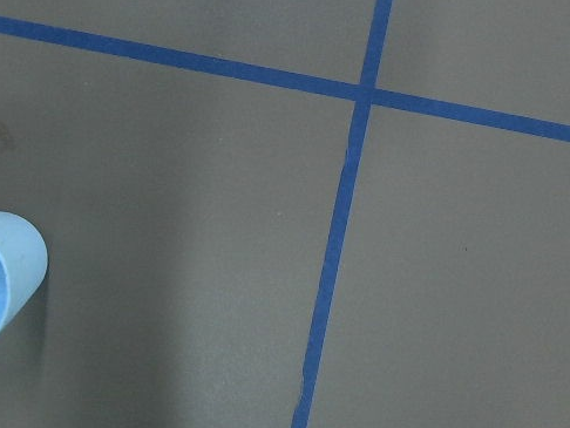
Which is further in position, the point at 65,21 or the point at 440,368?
the point at 440,368

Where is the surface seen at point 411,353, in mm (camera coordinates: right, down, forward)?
(81, 90, 358)

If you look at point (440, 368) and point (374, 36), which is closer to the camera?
point (374, 36)

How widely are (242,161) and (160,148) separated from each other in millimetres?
51

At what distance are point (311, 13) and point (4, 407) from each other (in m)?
0.31

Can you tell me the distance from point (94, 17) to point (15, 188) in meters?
0.12

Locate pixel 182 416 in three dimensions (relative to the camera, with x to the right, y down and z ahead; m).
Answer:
(-0.066, 0.130, 0.349)

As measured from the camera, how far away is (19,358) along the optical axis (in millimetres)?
335

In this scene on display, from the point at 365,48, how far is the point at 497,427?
26.0 centimetres

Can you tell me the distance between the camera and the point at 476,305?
359 mm

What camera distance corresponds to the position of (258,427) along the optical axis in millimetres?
354

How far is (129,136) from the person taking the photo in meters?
0.33

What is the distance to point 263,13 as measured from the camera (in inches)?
12.83

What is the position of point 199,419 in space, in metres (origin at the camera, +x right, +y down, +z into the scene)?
(-0.055, 0.132, 0.350)

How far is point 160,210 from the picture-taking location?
1.093 feet

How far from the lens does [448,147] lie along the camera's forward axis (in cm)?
34.6

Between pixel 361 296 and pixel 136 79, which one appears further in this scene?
pixel 361 296

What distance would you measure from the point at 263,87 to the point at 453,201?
5.50 inches

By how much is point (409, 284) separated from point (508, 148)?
0.11 m

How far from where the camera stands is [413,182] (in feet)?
1.14

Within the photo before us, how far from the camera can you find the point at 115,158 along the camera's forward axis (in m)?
0.33
